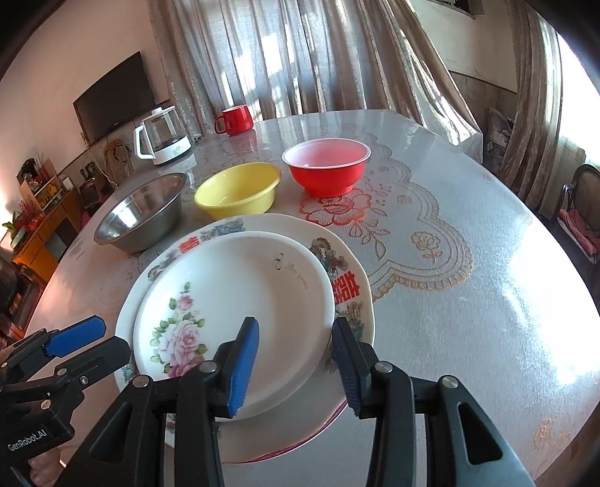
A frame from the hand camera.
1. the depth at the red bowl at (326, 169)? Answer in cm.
23.7
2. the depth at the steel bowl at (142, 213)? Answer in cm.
32.4
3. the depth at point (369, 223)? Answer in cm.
24.4
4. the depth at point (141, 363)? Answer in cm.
12.3
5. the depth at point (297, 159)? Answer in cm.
30.2
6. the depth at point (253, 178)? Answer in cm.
30.9
